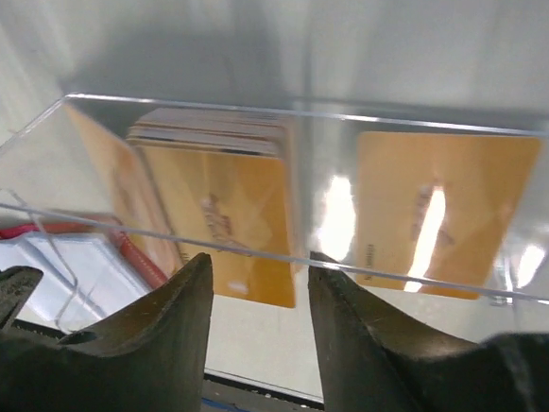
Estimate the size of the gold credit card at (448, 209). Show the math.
Real size: about 5.4 cm
Endpoints: (357, 206), (514, 212)
Size in the image = sqrt((514 - 357)^2 + (212 - 206)^2) = 157 px
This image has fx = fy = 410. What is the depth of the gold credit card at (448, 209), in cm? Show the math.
Distance from the camera = focal length * real size / size in the image = 410 * 5.4 / 157 = 14.1 cm
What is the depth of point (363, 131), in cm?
13.6
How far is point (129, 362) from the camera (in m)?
0.058
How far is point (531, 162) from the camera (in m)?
0.124
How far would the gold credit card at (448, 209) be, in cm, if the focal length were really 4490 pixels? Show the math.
Distance from the camera = focal length * real size / size in the image = 4490 * 5.4 / 157 = 154.4 cm
